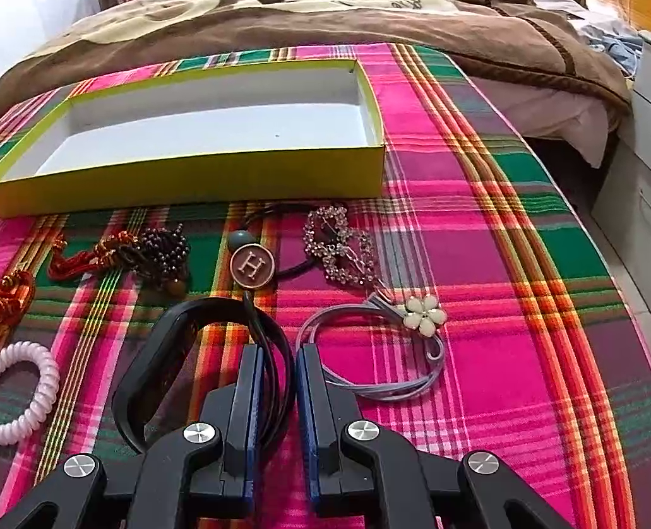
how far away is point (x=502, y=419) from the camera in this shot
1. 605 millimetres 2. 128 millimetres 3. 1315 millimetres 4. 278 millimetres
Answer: 2
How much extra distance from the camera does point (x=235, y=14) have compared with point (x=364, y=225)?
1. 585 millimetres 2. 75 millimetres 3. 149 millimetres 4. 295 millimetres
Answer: 1
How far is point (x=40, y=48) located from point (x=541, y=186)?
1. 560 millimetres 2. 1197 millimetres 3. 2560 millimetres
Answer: 2
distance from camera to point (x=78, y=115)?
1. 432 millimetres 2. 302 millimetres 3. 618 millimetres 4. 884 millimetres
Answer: 2
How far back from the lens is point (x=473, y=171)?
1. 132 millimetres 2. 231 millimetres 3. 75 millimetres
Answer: 2
